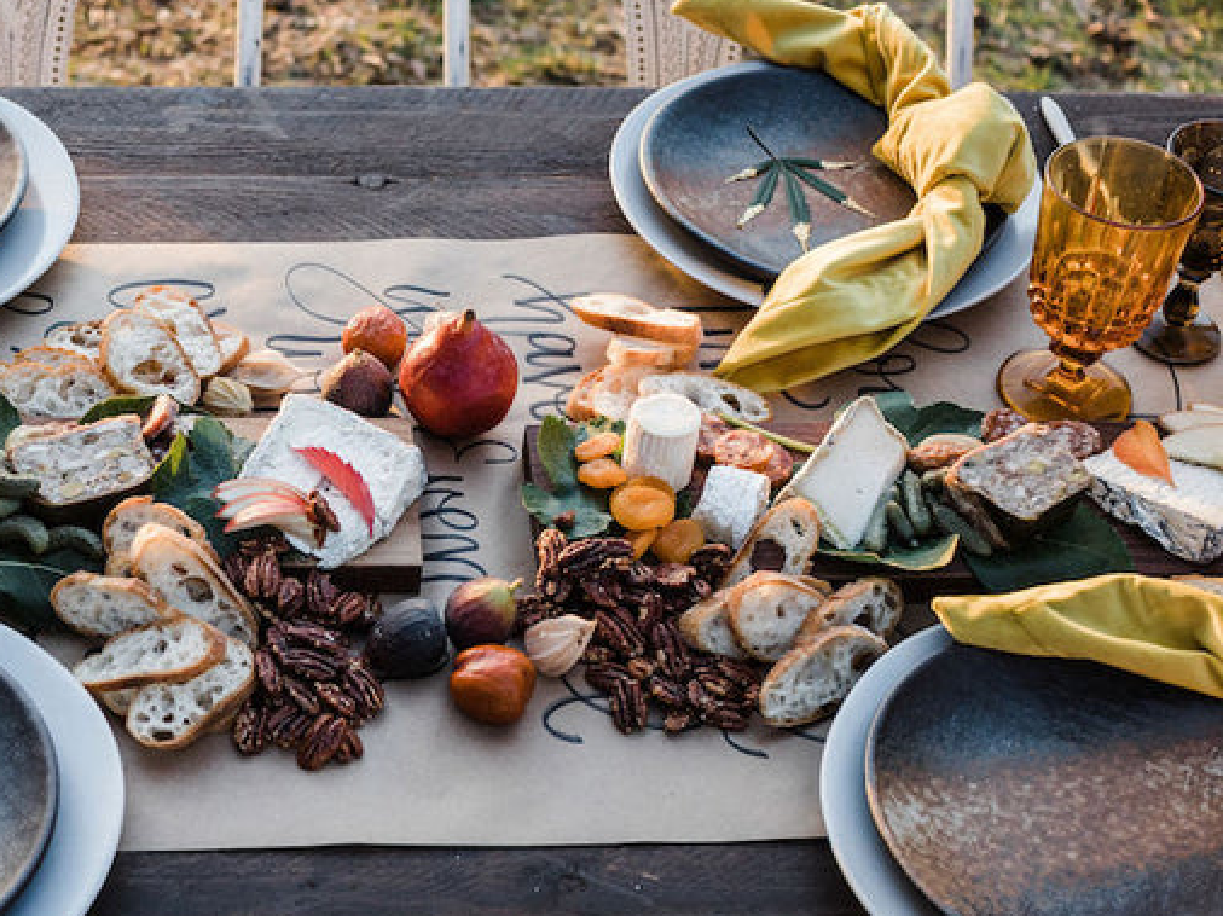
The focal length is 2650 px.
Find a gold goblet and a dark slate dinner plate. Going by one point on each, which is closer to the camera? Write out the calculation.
Gold goblet: at (1098, 271), depth ~ 147.7 cm
Dark slate dinner plate: at (1069, 808), depth ~ 132.6 cm
Comparison: 132.6 < 147.7
Closer: dark slate dinner plate
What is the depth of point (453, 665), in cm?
141.2
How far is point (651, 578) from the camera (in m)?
1.440
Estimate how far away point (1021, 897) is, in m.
1.284
